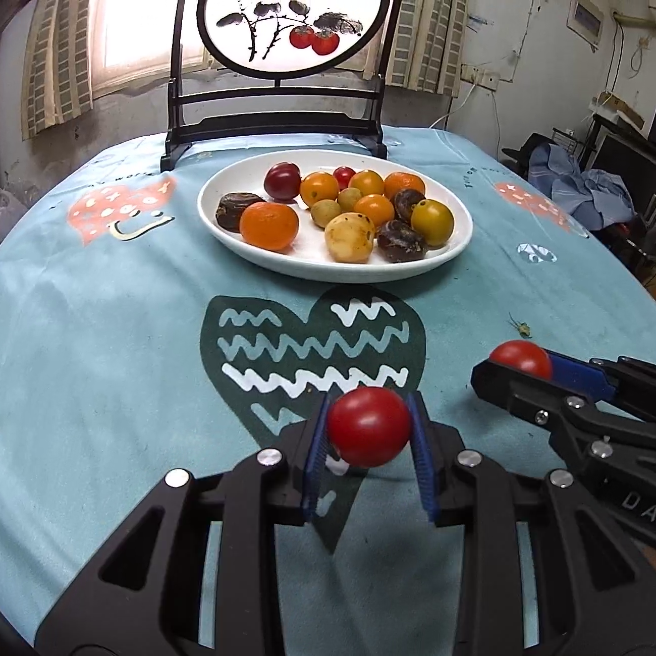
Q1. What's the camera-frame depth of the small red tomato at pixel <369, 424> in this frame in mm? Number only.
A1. 97

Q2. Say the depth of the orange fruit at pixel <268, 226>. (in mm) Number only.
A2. 205

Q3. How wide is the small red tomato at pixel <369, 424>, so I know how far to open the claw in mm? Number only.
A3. 29

